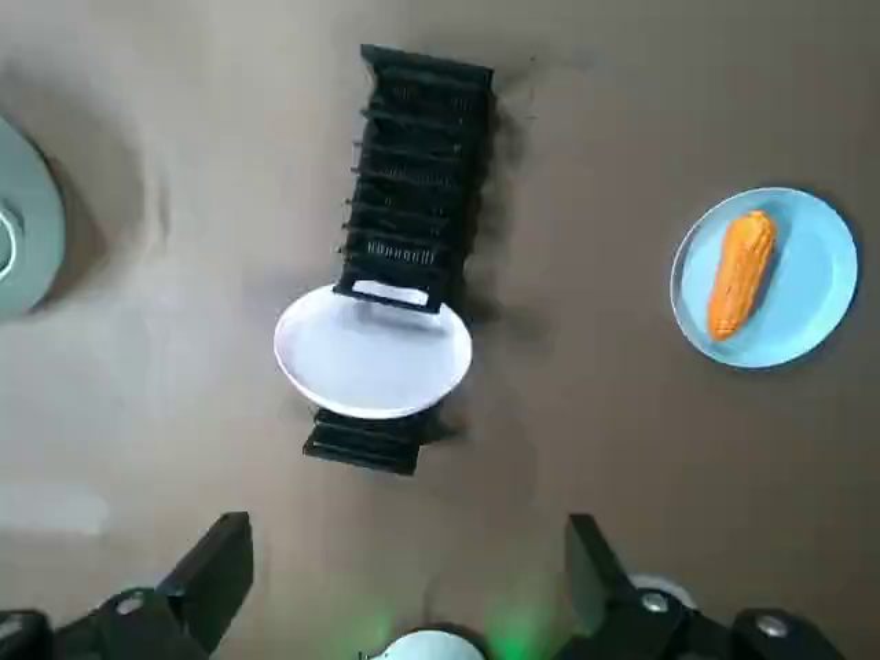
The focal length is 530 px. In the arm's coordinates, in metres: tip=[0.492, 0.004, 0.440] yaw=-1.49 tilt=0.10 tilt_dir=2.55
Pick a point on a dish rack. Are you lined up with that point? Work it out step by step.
Dish rack: at (410, 227)
Spot straight below the gripper: (461, 303)
Error right in the picture ≈ -0.049 m
Error up in the picture ≈ 0.082 m
Picture right, in the arm's axes = (cos(yaw), sin(yaw)) = (cos(-1.49), sin(-1.49)) = (0.081, -0.997)
Picture up, in the arm's axes = (-sin(yaw), cos(yaw)) = (0.997, 0.081)
Move = error right × picture right + error up × picture up = -0.049 × (0.081, -0.997) + 0.082 × (0.997, 0.081) = (0.078, 0.055) m
Target = tip + move = (0.492, 0.004) + (0.078, 0.055) = (0.570, 0.059) m
Distance to move = √(0.078² + 0.055²) = 0.095 m
Lined up (within 0.02 m)? 0.095 ≥ 0.02, so no
